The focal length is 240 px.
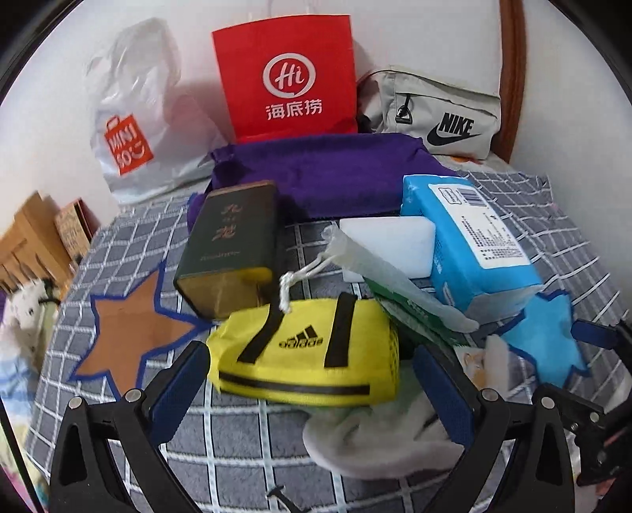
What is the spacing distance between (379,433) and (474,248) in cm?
14.6

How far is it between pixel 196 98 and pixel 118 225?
12.17 inches

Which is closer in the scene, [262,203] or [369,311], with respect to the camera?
[369,311]

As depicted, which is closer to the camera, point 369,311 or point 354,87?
point 369,311

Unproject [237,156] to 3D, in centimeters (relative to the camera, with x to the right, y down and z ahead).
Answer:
(-13.2, -21.1, 38.3)

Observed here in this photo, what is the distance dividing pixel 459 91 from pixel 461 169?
0.183 metres

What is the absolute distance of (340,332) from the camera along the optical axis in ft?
0.398

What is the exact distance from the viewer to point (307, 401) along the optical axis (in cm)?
9.9

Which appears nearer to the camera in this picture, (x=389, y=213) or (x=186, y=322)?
(x=186, y=322)

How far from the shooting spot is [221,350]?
12.5 centimetres

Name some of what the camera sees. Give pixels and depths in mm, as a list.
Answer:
- blue tissue pack (470, 241): 161 mm
- dark tin box (233, 245): 168 mm
- white sponge block (387, 241): 195 mm
- crumpled white cloth (375, 438): 100 mm
- white Miniso plastic bag (134, 118): 229 mm
- red paper bag (288, 75): 296 mm

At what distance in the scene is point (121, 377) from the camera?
0.521ft

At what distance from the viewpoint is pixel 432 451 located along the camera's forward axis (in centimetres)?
8.9

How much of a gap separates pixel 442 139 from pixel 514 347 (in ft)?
1.317

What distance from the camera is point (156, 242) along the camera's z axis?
28.0 centimetres

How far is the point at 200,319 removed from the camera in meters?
0.200

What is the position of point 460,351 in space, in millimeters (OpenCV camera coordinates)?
(88, 46, 120)

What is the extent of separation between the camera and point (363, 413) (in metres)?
0.114
